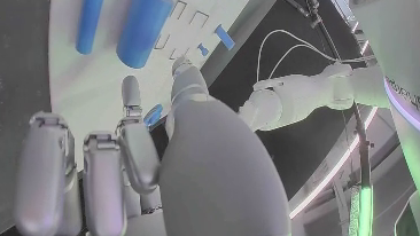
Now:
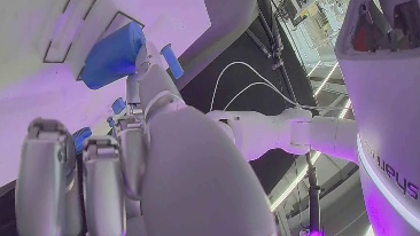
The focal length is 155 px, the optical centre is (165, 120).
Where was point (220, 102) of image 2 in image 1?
[265, 71]
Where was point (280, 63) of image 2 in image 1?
[318, 20]
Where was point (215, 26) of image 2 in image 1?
[252, 0]
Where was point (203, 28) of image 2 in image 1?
[243, 3]
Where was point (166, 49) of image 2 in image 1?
[219, 28]
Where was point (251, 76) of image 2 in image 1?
[290, 40]
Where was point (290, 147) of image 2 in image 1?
[335, 103]
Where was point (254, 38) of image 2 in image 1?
[289, 0]
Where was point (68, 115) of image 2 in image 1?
[150, 91]
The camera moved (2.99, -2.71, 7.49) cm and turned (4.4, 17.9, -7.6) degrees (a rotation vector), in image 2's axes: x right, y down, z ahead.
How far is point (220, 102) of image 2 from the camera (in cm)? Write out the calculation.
Same point in image 1: (265, 71)
Lens distortion: too large to triangulate
Estimated depth ≈ 73.6 cm
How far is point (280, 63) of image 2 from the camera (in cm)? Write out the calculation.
Same point in image 1: (318, 20)
Lens distortion: too large to triangulate
Estimated depth ≈ 57.7 cm
